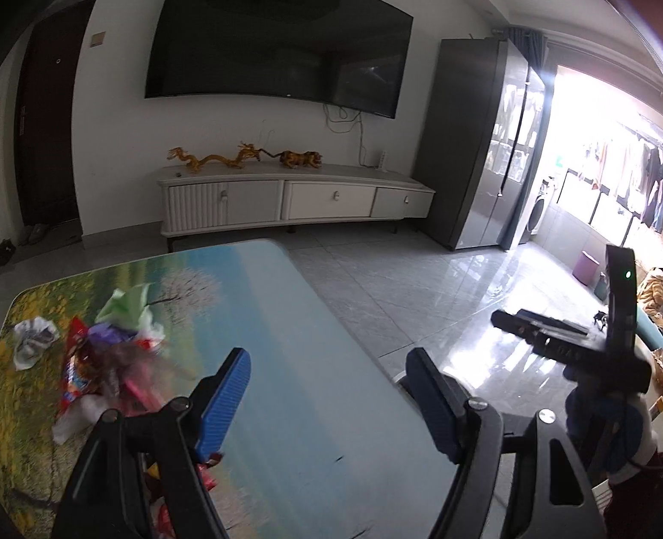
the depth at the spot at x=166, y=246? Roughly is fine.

The depth of the spot at x=166, y=246 is 123 cm.

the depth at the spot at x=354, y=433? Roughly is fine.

The depth of the spot at x=354, y=433 is 21 cm.

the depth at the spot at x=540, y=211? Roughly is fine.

The depth of the spot at x=540, y=211 is 252 cm.

